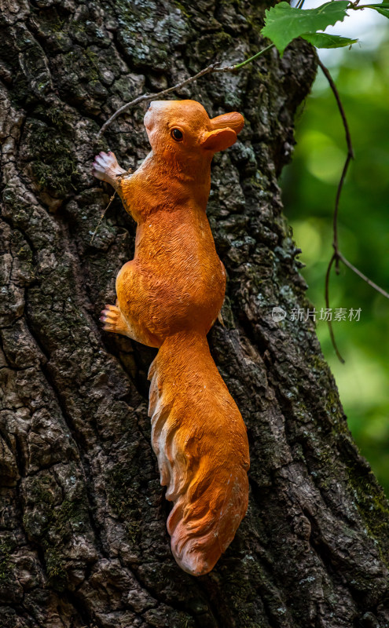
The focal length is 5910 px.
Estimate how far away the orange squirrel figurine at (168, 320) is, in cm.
434.8
